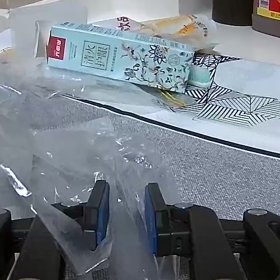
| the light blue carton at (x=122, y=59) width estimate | 4.5 cm |
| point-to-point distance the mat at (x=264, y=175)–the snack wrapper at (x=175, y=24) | 23.6 cm |
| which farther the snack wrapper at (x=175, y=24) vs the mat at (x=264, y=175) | The snack wrapper |
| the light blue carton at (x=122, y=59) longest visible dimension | 13.3 cm |
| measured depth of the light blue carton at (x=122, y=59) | 30.0 cm |
